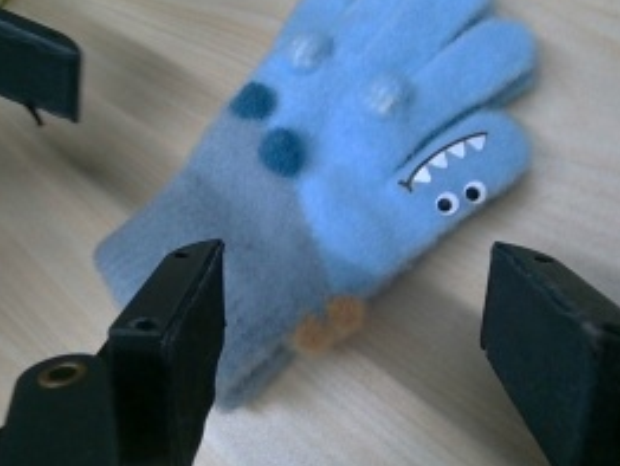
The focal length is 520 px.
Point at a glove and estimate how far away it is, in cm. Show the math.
Pixel: (360, 157)
Opposite edges: (244, 83), (418, 257)
Size in pixels = √((418 - 244)² + (257 - 83)²) = 246 px
True size ≈ 7.0 cm
Distance from the camera = focal length × true size / size in pixels = 520 × 7.0 / 246 = 14.8 cm
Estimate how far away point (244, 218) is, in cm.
14.0
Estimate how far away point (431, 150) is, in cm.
13.2
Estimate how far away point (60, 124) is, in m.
0.214
